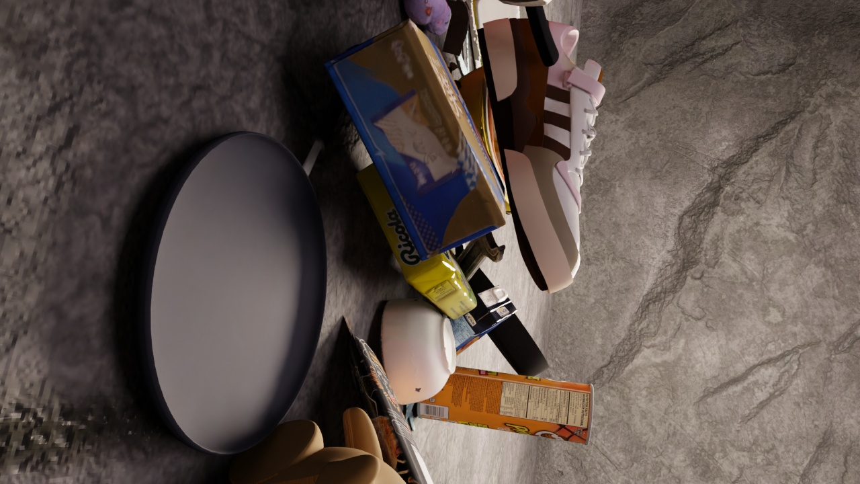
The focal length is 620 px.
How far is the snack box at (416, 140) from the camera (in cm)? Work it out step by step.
Edge pixels: (372, 37), (471, 239)
True span ≈ 18.7 cm
Span in pixels = √((471 − 372)² + (239 − 37)²) = 225 px
Distance = focal length × true span ÷ span in pixels = 620 × 18.7 ÷ 225 = 51.5 cm
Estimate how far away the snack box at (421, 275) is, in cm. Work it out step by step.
Edge pixels: (357, 173), (474, 308)
True span ≈ 18.0 cm
Span in pixels = √((474 − 357)² + (308 − 173)²) = 179 px
Distance = focal length × true span ÷ span in pixels = 620 × 18.0 ÷ 179 = 62.3 cm
